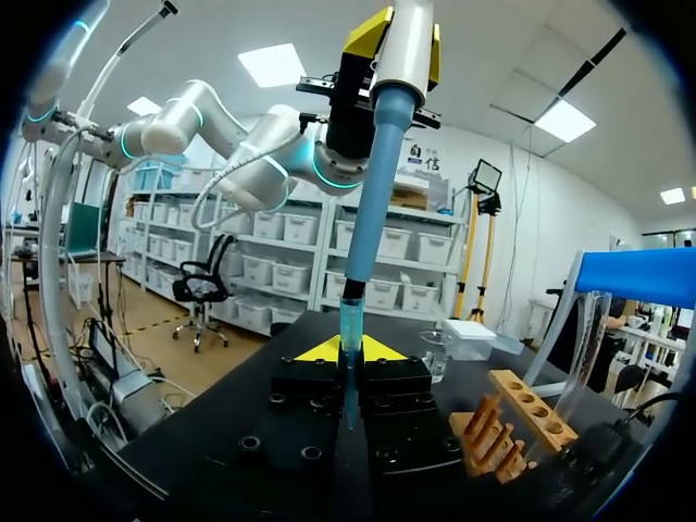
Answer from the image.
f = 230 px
The range from the camera to point (x=407, y=283) is 1.79 meters.
Point (x=339, y=448) and point (x=378, y=294) differ in depth, and the closer of them is point (x=339, y=448).
The scene depth at point (x=185, y=131) is 0.34 meters.
Of point (x=460, y=137) and point (x=208, y=95), nearest the camera position is point (x=208, y=95).
